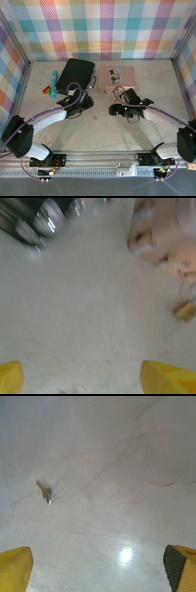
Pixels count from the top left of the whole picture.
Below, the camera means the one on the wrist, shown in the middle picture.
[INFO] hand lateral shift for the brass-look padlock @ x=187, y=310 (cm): 14.7 right
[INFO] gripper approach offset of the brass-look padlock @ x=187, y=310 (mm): 143
